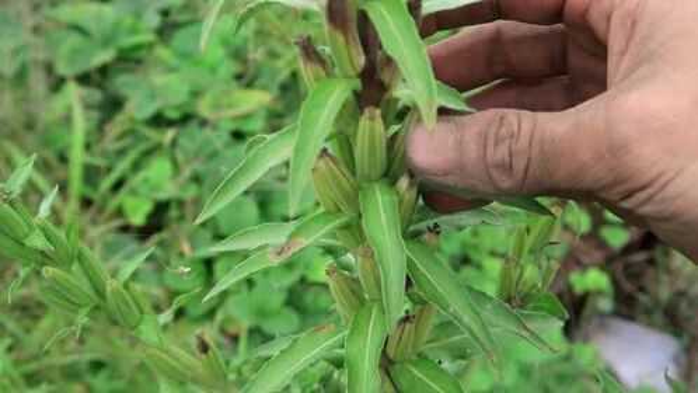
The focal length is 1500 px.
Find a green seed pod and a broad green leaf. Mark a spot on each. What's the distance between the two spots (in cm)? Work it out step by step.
Green seed pod: at (370, 146), depth ≈ 40.4 cm
Broad green leaf: at (386, 244), depth ≈ 39.7 cm
Gap in the image plane ≈ 2.6 cm
Depth gap = 40.4 - 39.7 = 0.7 cm
Straight-line distance = √(gap in the image plane² + depth gap²) = √(2.6² + 0.7²) = 2.7 cm
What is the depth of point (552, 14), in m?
0.496
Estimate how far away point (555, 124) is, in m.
0.417
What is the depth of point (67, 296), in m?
0.475
